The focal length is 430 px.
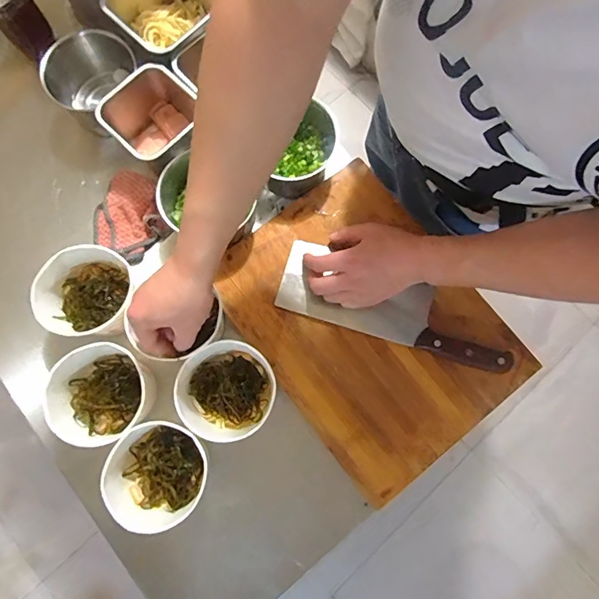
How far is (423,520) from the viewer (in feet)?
4.417

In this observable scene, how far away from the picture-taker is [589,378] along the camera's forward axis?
1.455 meters

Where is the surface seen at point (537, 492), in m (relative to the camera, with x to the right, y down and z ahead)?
(0.778, 0.632, 1.395)

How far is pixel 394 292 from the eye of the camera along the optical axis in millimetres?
570

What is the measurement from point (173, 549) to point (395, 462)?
30.5cm

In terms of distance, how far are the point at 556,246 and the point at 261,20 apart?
0.349 metres

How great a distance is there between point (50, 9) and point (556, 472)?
5.994 ft

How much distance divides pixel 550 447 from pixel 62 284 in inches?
60.68

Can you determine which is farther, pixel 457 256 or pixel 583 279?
pixel 457 256

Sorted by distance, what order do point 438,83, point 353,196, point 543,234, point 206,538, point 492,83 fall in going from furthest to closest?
point 353,196
point 206,538
point 543,234
point 438,83
point 492,83

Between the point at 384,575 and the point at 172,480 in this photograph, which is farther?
the point at 384,575

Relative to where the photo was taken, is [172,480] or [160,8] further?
[160,8]

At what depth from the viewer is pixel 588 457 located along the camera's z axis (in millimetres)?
1427

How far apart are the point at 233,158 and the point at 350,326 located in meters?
0.305

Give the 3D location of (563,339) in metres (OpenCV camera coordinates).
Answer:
(0.879, 0.132, 1.420)

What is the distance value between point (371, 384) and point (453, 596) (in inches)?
43.68

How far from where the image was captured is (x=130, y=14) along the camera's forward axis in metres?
0.657

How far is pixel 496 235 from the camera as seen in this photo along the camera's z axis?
48.5 cm

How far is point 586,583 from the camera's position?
128.0 cm

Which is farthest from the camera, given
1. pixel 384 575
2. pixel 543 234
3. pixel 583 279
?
pixel 384 575

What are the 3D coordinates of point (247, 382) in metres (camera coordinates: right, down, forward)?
(-0.068, 0.107, 0.554)

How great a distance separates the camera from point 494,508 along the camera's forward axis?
4.476 ft

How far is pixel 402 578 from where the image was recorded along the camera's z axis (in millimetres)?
1293
